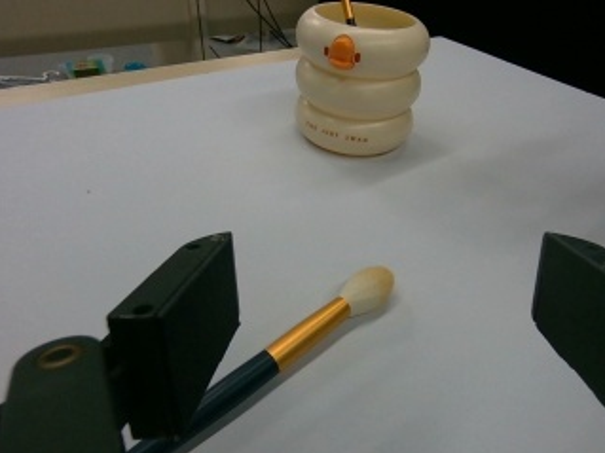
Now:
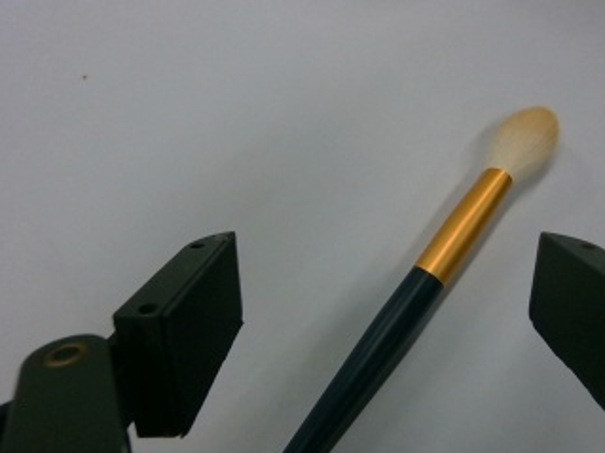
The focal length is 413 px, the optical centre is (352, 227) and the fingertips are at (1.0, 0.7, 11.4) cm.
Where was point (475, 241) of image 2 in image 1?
[314, 346]
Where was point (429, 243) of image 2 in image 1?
[280, 337]
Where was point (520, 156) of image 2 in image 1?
[358, 291]
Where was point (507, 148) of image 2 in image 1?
[351, 286]
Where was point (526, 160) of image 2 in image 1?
[362, 295]
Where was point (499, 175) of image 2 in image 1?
[341, 301]
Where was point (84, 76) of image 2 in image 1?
[88, 191]
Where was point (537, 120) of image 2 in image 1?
[376, 272]
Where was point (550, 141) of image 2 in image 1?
[385, 287]
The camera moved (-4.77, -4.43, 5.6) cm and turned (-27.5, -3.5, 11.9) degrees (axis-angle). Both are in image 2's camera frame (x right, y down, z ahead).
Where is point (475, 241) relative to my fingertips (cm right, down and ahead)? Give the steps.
In image 1: (314, 346)
Lens distortion: small
With the camera's turn undone = (314, 346) rotated by (27.5, 3.5, -11.9) degrees = (344, 147)
Parallax in x = 344 - 475 = -131 px
Pixels from centre = 344 - 352 = -8 px
Depth = (focal length * move right - pixels from centre * move ahead) / parallax = (413 * (-4.77) - (-8) * 5.6) / (-131) = (-1970.01 - (-44.8)) / (-131) = -1925.21 / (-131) = 14.7 cm
Right of the camera = (x - centre x) * depth / focal length = (475 - 352) * 14.7 / 413 = 4.4 cm
Down from the camera = (y - centre y) * depth / focal length = (241 - 227) * 14.7 / 413 = 0.5 cm
From the fingertips = (right, down, depth) - fingertips = (4.4, 0.5, 14.7) - (1.0, 0.7, 11.4) = (3.4, -0.2, 3.3) cm
Between the fingers? no
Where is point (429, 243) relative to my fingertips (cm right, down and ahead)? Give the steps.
In image 1: (280, 337)
Lens distortion: small
With the camera's turn undone = (280, 337) rotated by (27.5, 3.5, -11.9) degrees = (310, 146)
Parallax in x = 310 - 429 = -119 px
Pixels from centre = 310 - 352 = -42 px
Depth = (focal length * move right - pixels from centre * move ahead) / parallax = (413 * (-4.77) - (-42) * 5.6) / (-119) = (-1970.01 - (-235.2)) / (-119) = -1734.81 / (-119) = 14.6 cm
Right of the camera = (x - centre x) * depth / focal length = (429 - 352) * 14.6 / 413 = 2.7 cm
Down from the camera = (y - centre y) * depth / focal length = (243 - 227) * 14.6 / 413 = 0.6 cm
From the fingertips = (right, down, depth) - fingertips = (2.7, 0.6, 14.6) - (1.0, 0.7, 11.4) = (1.7, -0.1, 3.2) cm
Between the fingers? no
